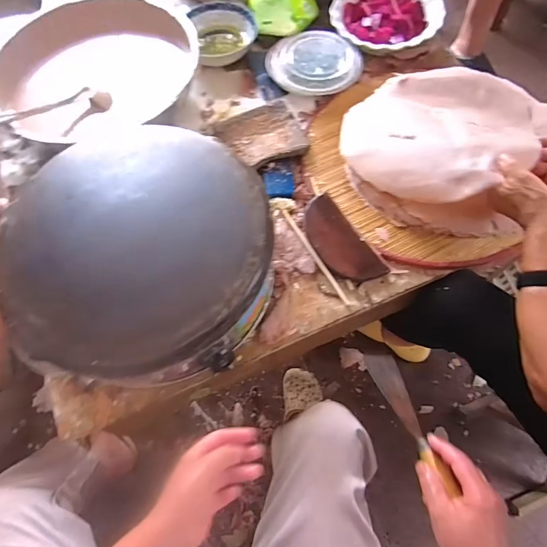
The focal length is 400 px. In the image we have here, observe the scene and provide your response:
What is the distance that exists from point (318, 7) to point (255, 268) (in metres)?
0.701

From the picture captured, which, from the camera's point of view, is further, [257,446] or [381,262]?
[381,262]

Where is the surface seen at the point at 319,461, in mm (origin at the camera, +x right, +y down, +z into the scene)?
(54, 229, 473)

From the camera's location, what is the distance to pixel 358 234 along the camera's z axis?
0.660 m

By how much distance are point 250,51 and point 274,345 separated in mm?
645

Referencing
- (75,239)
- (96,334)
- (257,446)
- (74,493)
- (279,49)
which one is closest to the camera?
(257,446)

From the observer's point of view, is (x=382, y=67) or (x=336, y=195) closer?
(x=336, y=195)

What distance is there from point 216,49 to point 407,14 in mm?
390

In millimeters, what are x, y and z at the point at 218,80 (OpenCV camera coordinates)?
(-120, -403, 867)

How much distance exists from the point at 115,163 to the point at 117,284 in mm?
202

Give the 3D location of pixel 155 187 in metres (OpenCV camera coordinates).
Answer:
(-0.165, -0.117, 0.556)

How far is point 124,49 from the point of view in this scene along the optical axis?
0.789 meters

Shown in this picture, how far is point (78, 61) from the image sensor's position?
2.620 feet

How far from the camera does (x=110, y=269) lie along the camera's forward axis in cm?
50.0

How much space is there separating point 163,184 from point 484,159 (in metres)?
0.457

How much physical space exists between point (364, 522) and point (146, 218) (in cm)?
47.2

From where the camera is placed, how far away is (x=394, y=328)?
88.4cm

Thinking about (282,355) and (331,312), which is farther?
(282,355)

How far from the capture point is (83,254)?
0.508m

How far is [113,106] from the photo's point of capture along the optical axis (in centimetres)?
72.5

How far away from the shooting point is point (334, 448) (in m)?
0.490

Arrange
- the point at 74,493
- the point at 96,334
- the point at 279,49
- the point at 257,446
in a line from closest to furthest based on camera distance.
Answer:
the point at 257,446 < the point at 96,334 < the point at 74,493 < the point at 279,49

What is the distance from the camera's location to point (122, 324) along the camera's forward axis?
1.555 ft
